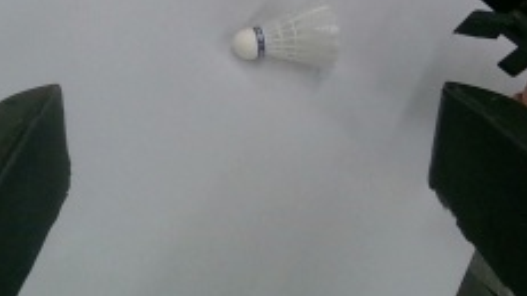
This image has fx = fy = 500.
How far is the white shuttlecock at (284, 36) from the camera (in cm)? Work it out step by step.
Actual size ~ 7.9 cm
Edges: (236, 36), (336, 36)
Size in the image = 336 - 236 = 100 px
Depth = focal length * actual size / size in the image = 500 * 7.9 / 100 = 39.5 cm
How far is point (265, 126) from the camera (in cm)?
39.1
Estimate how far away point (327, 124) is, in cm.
41.1
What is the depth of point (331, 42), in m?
0.39
